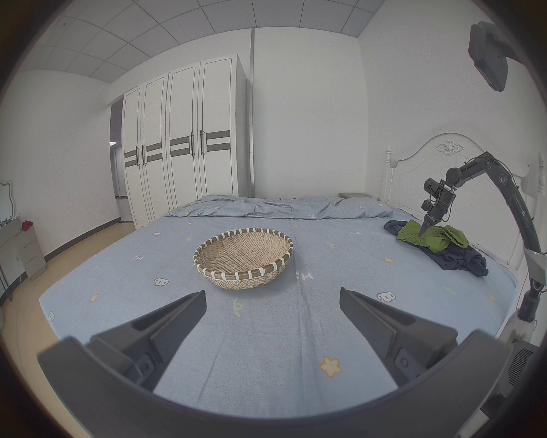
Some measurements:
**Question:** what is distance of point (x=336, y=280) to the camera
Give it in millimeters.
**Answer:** 372 millimeters.

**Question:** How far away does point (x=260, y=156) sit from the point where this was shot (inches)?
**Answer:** 69.7 inches.

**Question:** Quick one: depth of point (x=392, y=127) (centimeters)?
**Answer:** 110.6 centimeters.

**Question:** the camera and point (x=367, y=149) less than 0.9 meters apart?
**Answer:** Nope.

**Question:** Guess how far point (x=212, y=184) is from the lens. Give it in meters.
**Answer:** 1.386 meters.

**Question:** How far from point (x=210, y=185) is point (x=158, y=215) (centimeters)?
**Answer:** 82.0 centimeters.

